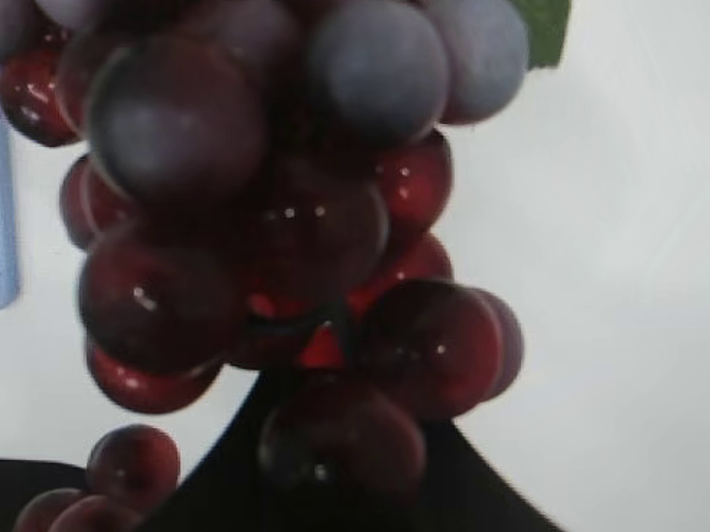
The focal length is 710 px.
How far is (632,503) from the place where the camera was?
0.272 m

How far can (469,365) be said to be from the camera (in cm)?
9.1

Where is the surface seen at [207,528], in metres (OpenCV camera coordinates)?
(-0.015, 0.026, 0.072)

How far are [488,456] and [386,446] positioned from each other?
0.200 metres

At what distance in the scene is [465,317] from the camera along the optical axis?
3.61 inches

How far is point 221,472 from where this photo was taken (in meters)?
0.083

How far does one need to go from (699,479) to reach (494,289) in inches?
4.10

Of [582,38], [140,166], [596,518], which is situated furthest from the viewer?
[596,518]

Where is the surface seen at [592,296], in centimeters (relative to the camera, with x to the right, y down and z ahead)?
(8.5, 1.1, 25.6)

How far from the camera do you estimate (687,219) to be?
9.81 inches

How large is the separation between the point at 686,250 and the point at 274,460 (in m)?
0.211

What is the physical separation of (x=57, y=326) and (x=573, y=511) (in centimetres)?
20.4

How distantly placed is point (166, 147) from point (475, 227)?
0.191 metres

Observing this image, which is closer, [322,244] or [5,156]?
[322,244]

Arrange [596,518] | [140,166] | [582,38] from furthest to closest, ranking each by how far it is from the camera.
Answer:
[596,518] → [582,38] → [140,166]

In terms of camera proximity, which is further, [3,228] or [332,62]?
[3,228]

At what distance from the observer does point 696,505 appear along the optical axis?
0.891 ft

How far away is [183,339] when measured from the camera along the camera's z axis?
0.078 metres

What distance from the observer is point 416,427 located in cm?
9.1

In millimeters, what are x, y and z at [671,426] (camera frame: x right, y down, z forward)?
(115, 58, 266)

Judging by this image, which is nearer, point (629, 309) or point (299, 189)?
point (299, 189)

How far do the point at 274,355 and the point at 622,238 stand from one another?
0.619ft

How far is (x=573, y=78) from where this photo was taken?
24.0 centimetres
